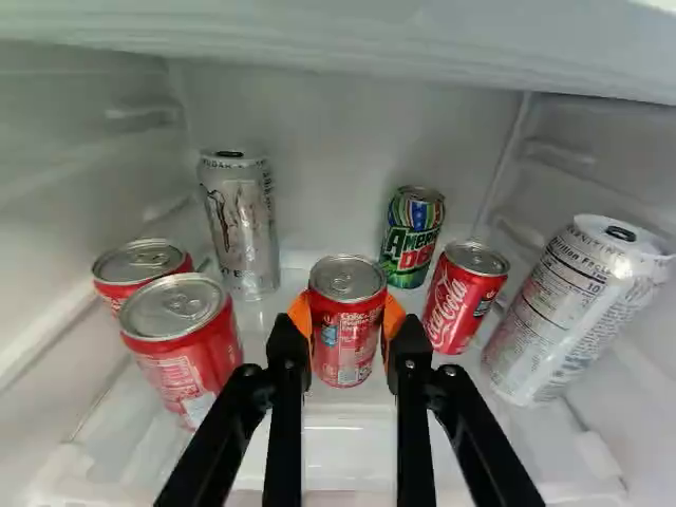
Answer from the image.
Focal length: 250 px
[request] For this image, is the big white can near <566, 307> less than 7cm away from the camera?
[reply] no
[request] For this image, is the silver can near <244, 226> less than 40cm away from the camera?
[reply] yes
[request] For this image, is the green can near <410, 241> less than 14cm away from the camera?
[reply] no
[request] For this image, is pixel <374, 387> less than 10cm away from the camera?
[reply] no
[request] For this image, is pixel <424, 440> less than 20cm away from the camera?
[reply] yes
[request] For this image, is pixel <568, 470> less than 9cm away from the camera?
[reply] no
